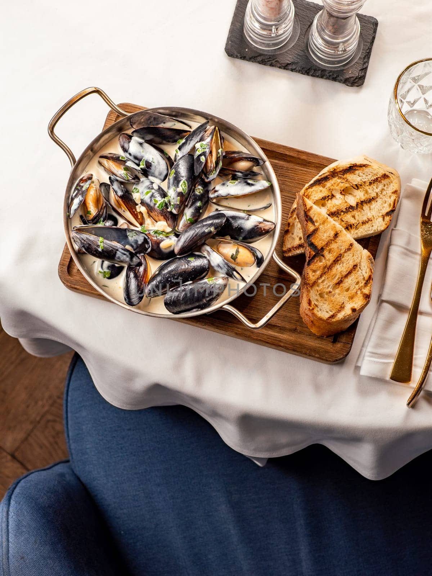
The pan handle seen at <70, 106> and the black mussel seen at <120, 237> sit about 133 millimeters from each other.
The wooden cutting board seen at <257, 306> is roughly 200 millimeters across.
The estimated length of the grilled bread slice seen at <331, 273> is 134 millimeters.
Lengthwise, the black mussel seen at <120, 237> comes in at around 70 millimeters.
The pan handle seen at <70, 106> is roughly 65 millimeters across.
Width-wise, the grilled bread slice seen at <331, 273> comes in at 66 millimeters.
